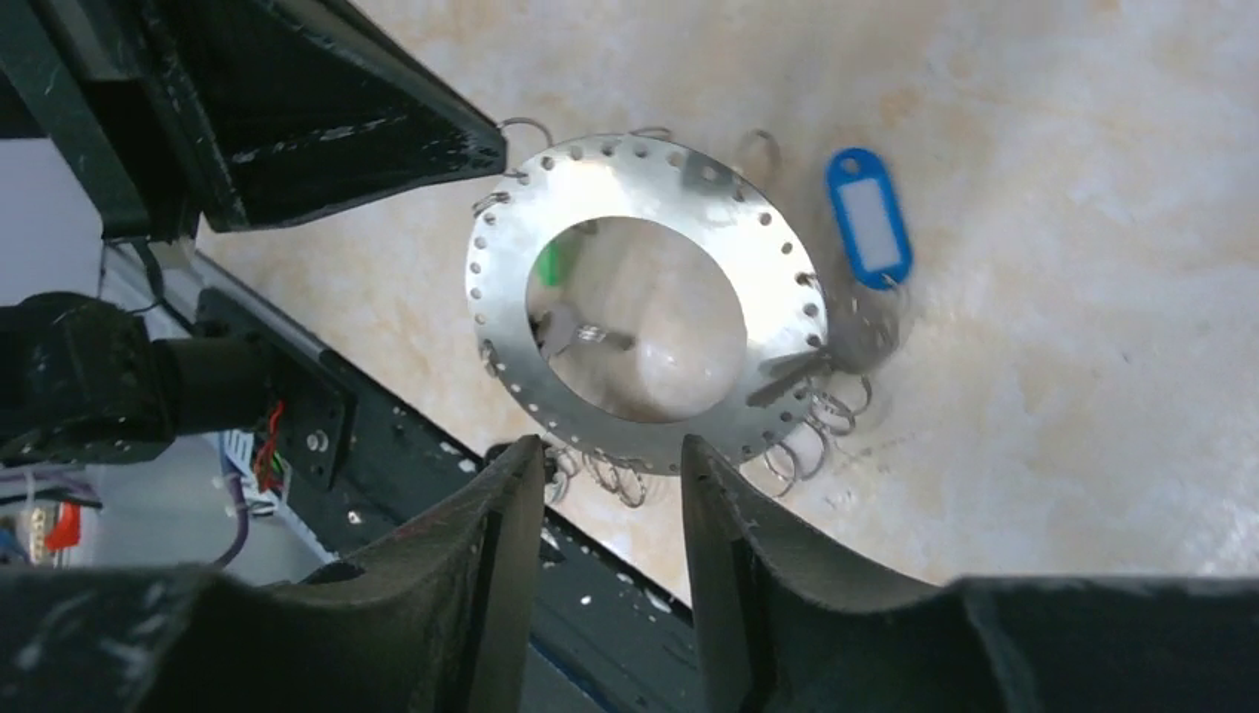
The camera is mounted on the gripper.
The estimated length of the blue-tagged key is 0.050m.
In reality, the blue-tagged key is 0.019m wide.
From the viewpoint of this photo, the blue-tagged key is 0.217m away.
